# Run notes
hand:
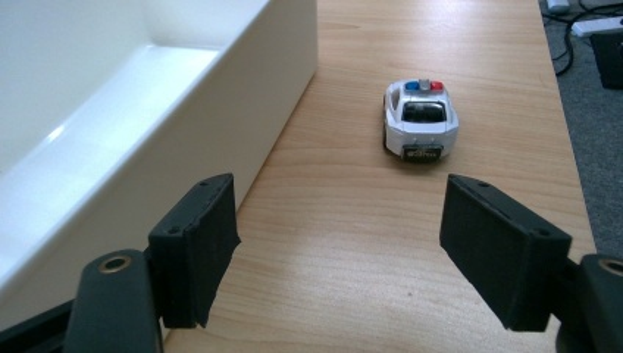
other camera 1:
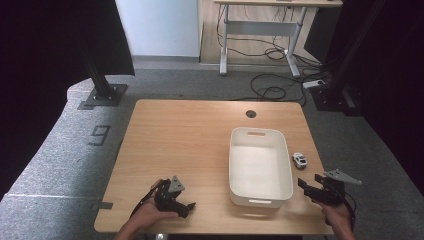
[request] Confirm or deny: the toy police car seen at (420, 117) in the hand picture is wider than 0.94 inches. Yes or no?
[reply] yes
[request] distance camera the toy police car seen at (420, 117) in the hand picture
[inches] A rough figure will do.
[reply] That's 7 inches.
